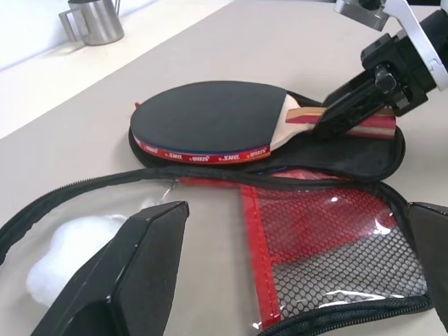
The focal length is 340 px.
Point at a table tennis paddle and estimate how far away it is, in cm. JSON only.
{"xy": [217, 122], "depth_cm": 31.7}
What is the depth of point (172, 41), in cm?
55.5
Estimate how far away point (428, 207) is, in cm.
9.3
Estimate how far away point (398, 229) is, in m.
0.231
